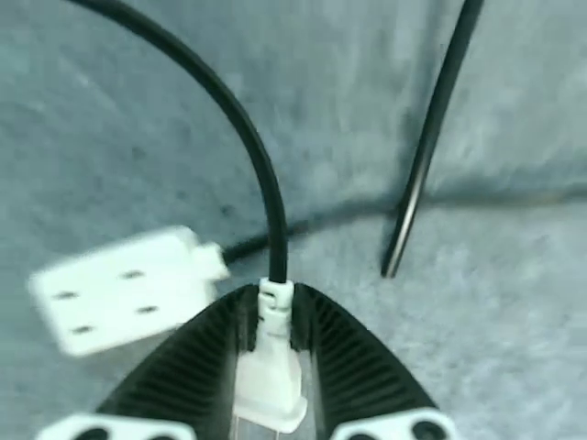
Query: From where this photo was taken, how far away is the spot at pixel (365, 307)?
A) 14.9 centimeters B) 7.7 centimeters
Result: A
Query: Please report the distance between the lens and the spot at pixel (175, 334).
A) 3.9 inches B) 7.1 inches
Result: A
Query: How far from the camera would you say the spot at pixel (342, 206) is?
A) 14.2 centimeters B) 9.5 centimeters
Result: A
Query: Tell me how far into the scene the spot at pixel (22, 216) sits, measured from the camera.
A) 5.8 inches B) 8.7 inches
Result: A
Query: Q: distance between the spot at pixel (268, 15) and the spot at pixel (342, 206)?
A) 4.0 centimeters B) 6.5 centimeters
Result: B
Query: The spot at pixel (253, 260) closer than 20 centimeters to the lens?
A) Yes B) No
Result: A
